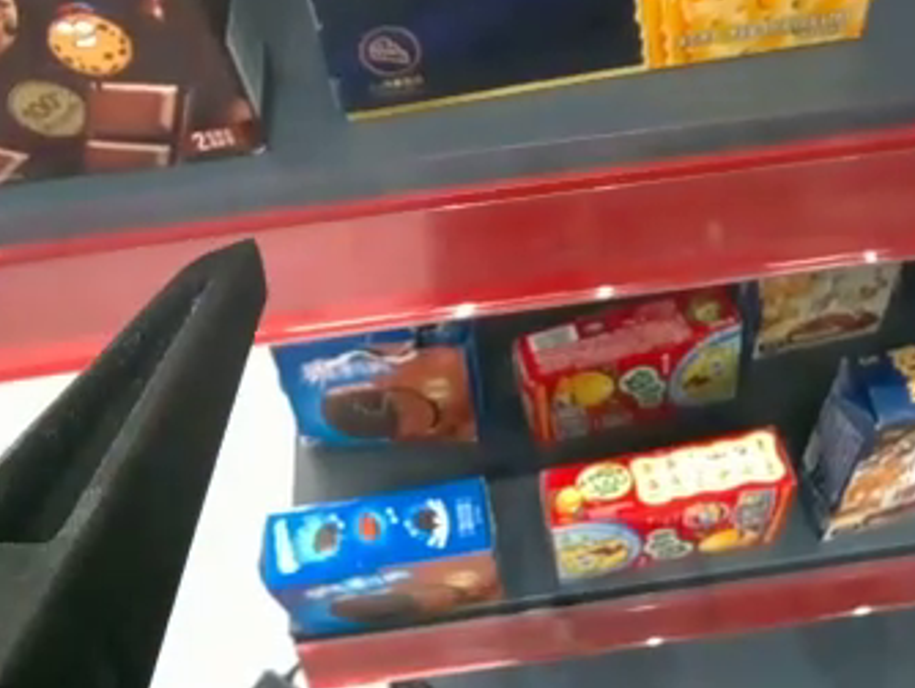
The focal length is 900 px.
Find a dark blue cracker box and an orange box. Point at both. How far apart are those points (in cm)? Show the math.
Dark blue cracker box: pixel (379, 563), depth ≈ 48.9 cm
Orange box: pixel (653, 508), depth ≈ 50.5 cm
Difference across the image ≈ 15.4 cm
Depth difference = 50.5 - 48.9 = 1.6 cm
Straight-line distance = √(difference across the image² + depth difference²) = √(15.4² + 1.6²) = 15.5 cm
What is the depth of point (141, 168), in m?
0.242
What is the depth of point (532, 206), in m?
0.240
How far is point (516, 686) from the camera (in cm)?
88.6
